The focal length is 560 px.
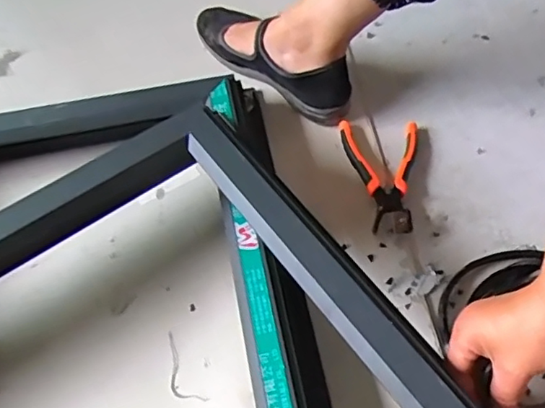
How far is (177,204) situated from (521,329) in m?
0.411

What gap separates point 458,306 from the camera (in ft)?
1.929

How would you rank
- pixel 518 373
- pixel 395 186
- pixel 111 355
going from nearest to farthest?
pixel 518 373 < pixel 111 355 < pixel 395 186

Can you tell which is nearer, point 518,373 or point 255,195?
point 518,373

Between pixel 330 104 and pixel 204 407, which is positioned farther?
pixel 330 104

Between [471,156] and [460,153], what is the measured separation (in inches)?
0.55

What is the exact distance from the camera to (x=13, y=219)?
1.700 feet

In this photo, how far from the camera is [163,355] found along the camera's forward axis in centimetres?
58.1

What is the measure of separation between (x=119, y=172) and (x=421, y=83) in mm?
439

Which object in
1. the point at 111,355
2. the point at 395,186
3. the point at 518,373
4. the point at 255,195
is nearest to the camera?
the point at 518,373

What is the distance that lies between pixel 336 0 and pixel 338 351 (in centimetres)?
37.0

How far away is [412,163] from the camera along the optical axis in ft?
2.183

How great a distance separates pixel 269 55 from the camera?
68.7cm

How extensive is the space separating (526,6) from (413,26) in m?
0.173

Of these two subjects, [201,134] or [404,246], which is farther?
[404,246]

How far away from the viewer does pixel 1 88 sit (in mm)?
805

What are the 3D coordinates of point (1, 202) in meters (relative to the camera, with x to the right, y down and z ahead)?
(-0.330, -0.002, 0.713)

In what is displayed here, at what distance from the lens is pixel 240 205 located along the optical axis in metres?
0.508

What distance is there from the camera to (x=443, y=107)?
0.740 metres

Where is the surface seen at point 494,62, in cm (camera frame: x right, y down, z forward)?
(31.6, -20.2, 77.7)

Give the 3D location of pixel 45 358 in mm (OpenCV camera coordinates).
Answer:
(-227, 156, 582)

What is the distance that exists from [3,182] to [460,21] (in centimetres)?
65.7

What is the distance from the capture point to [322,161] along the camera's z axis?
2.300 feet
